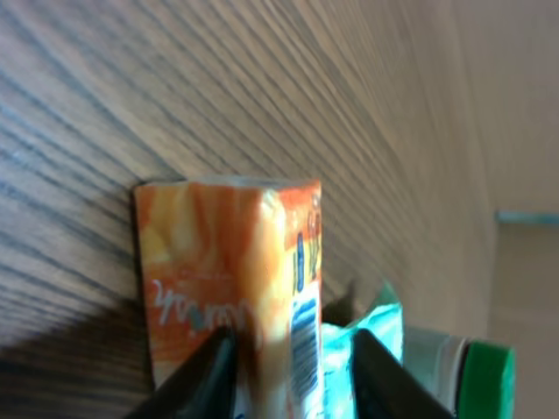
### does the camera sit more than 10 cm from the spot at pixel x=268, y=238
no

### I need the actual distance from the spot at pixel x=209, y=322 to the spot at pixel x=444, y=262, not the on-screen one.
38 cm

### what depth is the spot at pixel x=444, y=262 at
41 cm

### what is distance of the spot at pixel x=209, y=322 to the camera
10 cm

### Tell me whether the spot at pixel x=366, y=306 is closer to the camera than the spot at pixel x=445, y=248.
yes

